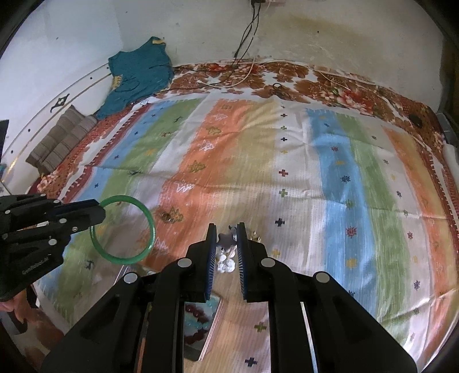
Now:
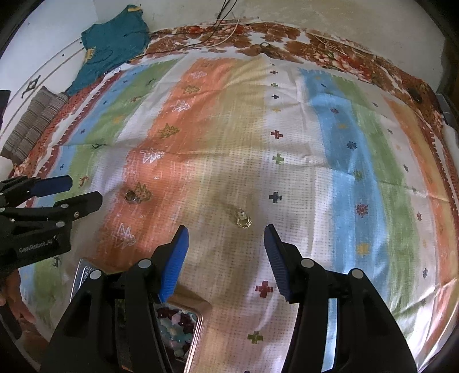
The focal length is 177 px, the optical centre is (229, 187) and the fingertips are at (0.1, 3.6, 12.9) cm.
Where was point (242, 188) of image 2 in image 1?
[255, 215]
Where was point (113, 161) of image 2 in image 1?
[149, 187]
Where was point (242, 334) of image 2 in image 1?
[250, 325]
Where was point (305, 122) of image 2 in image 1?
[308, 161]
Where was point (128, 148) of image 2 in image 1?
[163, 178]
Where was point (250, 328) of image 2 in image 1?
[256, 320]
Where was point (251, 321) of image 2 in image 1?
[257, 314]
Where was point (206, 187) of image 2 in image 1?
[228, 213]
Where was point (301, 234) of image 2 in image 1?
[298, 250]
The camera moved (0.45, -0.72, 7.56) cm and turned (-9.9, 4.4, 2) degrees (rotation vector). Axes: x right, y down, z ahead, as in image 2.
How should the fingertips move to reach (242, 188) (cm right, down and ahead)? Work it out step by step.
In image 1: (255, 215)
Lens distortion: small
Without the rotation = (255, 215) rotated by (9.9, -4.4, -2) degrees = (241, 183)
Disparity in y = 183 - 188 = -5 px, too small to triangulate
Estimated depth ≈ 23.3 cm
Right of the camera = (x - centre x) · depth / focal length = (242 - 229) · 23.3 / 177 = 1.7 cm
Down from the camera = (y - centre y) · depth / focal length = (188 - 187) · 23.3 / 177 = 0.1 cm
From the fingertips = (right, down, depth) - fingertips = (1.7, 0.1, 23.3) - (0.1, 3.6, 12.9) = (1.6, -3.5, 10.4) cm
Between the fingers? no
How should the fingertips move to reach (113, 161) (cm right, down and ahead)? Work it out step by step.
In image 1: (149, 187)
Lens distortion: too large to triangulate
Estimated depth ≈ 25.4 cm
Right of the camera ≈ -19.9 cm
Down from the camera ≈ -4.5 cm
From the fingertips = (right, down, depth) - fingertips = (-19.9, -4.5, 25.4) - (0.1, 3.6, 12.9) = (-20.0, -8.1, 12.5) cm
Between the fingers? no
